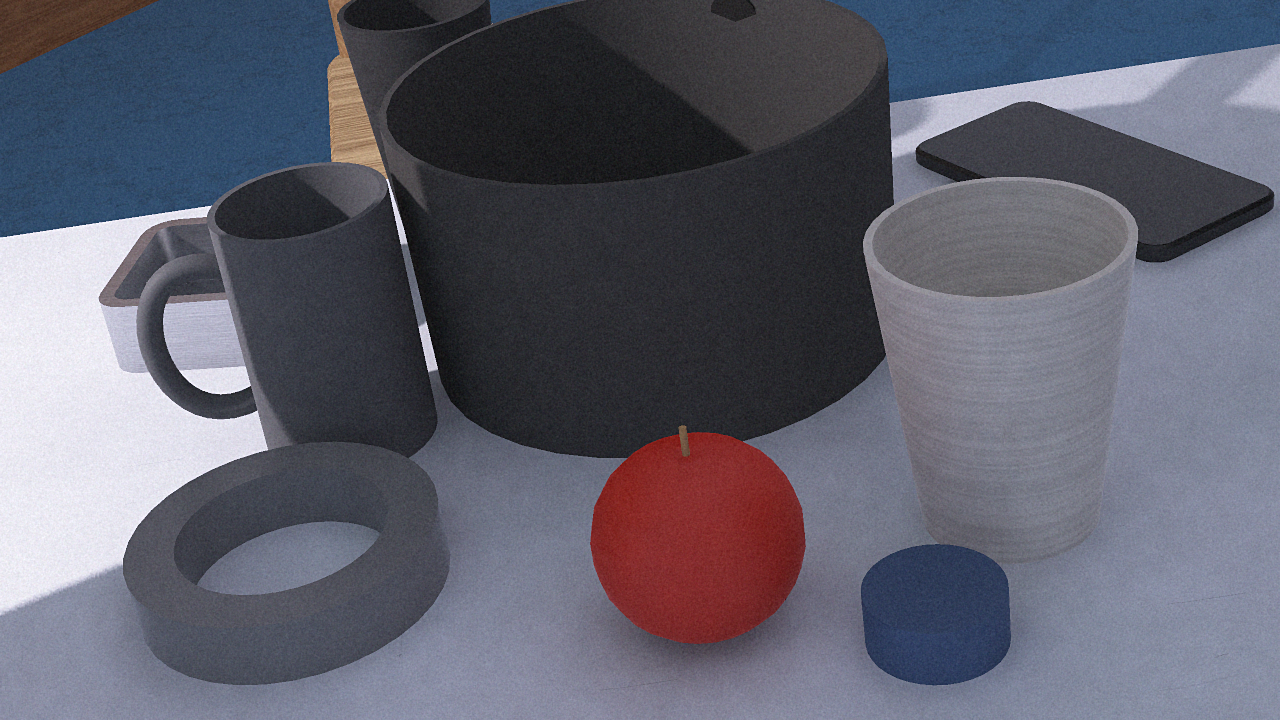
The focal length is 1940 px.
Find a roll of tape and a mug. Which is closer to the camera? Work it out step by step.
Roll of tape: at (305, 614), depth: about 63.6 cm
Mug: at (307, 312), depth: about 71.2 cm
Depths: 63.6 < 71.2
Answer: roll of tape
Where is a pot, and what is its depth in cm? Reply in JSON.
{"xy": [653, 260], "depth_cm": 69.0}
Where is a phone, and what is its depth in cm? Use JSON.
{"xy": [1106, 163], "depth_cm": 88.2}
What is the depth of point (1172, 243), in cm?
81.0
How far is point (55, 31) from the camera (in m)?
3.789
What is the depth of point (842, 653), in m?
0.621
